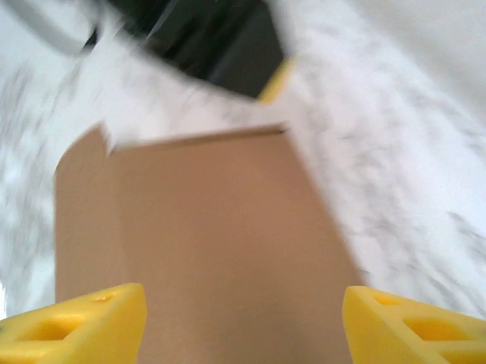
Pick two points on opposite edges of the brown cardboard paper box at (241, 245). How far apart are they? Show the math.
True span ≈ 21.4 cm
Endpoints: (56, 245), (342, 245)
Span in pixels = 342 - 56 = 286 px
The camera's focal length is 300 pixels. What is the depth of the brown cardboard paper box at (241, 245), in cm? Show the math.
Distance = focal length · true span / span in pixels = 300 · 21.4 / 286 = 22.4 cm
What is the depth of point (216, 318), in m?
0.192
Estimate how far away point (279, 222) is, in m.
0.239
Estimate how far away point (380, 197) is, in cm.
32.7
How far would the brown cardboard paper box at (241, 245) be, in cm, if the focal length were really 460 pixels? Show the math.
Distance = focal length · true span / span in pixels = 460 · 21.4 / 286 = 34.4 cm
